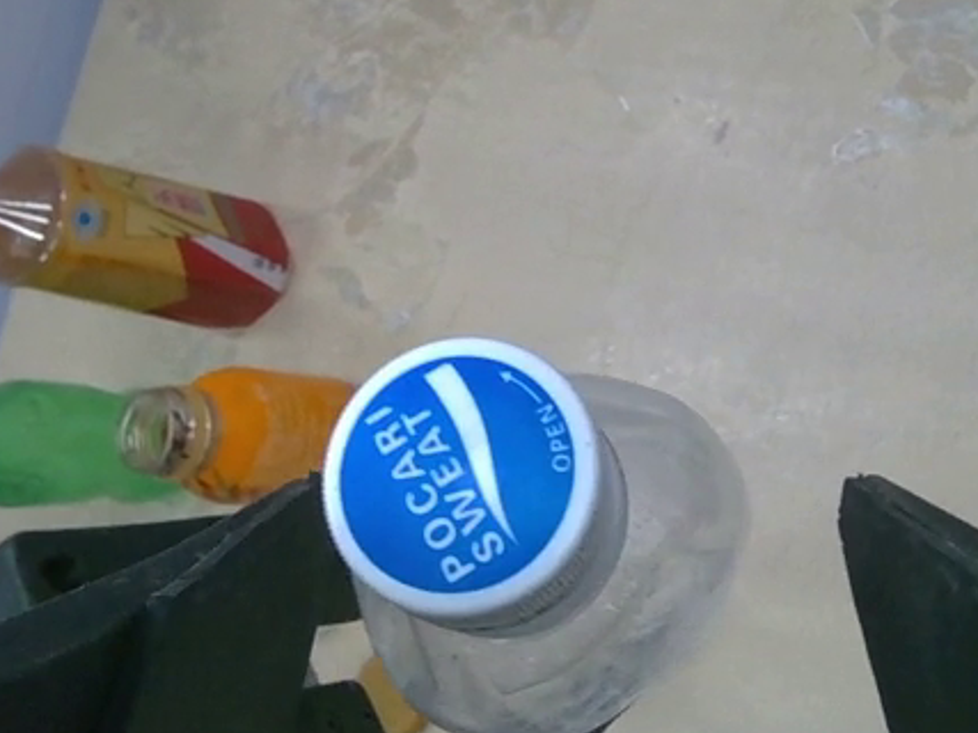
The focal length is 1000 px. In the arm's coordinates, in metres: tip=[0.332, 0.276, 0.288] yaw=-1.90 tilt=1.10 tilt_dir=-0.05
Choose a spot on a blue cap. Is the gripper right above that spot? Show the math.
Blue cap: pixel (461, 477)
Going straight down, the gripper lands at: (585, 511)
Error right in the picture ≈ 0.011 m, ignoring height (the point only appears left of the landing spot because of the viewpoint)
Error up in the picture ≈ 0.002 m
Picture right, in the arm's axes = (cos(yaw), sin(yaw)) = (cos(-1.90), sin(-1.90)) = (-0.323, -0.946)
Picture up, in the arm's axes = (-sin(yaw), cos(yaw)) = (0.946, -0.323)
Move = error right · picture right + error up · picture up = 0.011 · (-0.323, -0.946) + 0.002 · (0.946, -0.323) = (-0.002, -0.011) m
New position = tip + move = (0.332, 0.276) + (-0.002, -0.011) = (0.330, 0.265) m
Length of the move = √((-0.002)² + (-0.011)²) = 0.011 m
Lined up (within 0.02 m)? 0.011 < 0.02, so yes
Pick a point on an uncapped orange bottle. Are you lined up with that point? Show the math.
Uncapped orange bottle: pixel (266, 427)
Going straight down, the gripper lands at: (585, 511)
Error right in the picture ≈ -0.265 m
Error up in the picture ≈ 0.053 m
Picture right, in the arm's axes = (cos(yaw), sin(yaw)) = (cos(-1.90), sin(-1.90)) = (-0.323, -0.946)
Picture up, in the arm's axes = (-sin(yaw), cos(yaw)) = (0.946, -0.323)
Move = error right · picture right + error up · picture up = -0.265 · (-0.323, -0.946) + 0.053 · (0.946, -0.323) = (0.136, 0.234) m
New position = tip + move = (0.332, 0.276) + (0.136, 0.234) = (0.468, 0.510) m
Length of the move = √(0.136² + 0.234²) = 0.271 m
Lined up (within 0.02 m)? 0.271 ≥ 0.02, so no
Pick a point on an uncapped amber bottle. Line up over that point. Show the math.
Uncapped amber bottle: pixel (129, 237)
Going straight down, the gripper lands at: (585, 511)
Error right in the picture ≈ -0.326 m
Error up in the picture ≈ 0.141 m
Picture right, in the arm's axes = (cos(yaw), sin(yaw)) = (cos(-1.90), sin(-1.90)) = (-0.323, -0.946)
Picture up, in the arm's axes = (-sin(yaw), cos(yaw)) = (0.946, -0.323)
Move = error right · picture right + error up · picture up = -0.326 · (-0.323, -0.946) + 0.141 · (0.946, -0.323) = (0.239, 0.263) m
New position = tip + move = (0.332, 0.276) + (0.239, 0.263) = (0.571, 0.539) m
Length of the move = √(0.239² + 0.263²) = 0.355 m
Lined up before moving (within 0.02 m)? 0.355 ≥ 0.02, so no
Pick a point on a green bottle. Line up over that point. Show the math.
Green bottle: pixel (26, 443)
Going straight down, the gripper lands at: (585, 511)
Error right in the picture ≈ -0.387 m
Error up in the picture ≈ 0.050 m
Picture right, in the arm's axes = (cos(yaw), sin(yaw)) = (cos(-1.90), sin(-1.90)) = (-0.323, -0.946)
Picture up, in the arm's axes = (-sin(yaw), cos(yaw)) = (0.946, -0.323)
Move = error right · picture right + error up · picture up = -0.387 · (-0.323, -0.946) + 0.050 · (0.946, -0.323) = (0.172, 0.350) m
New position = tip + move = (0.332, 0.276) + (0.172, 0.350) = (0.504, 0.626) m
Length of the move = √(0.172² + 0.350²) = 0.390 m
Lined up before moving (within 0.02 m)? 0.390 ≥ 0.02, so no
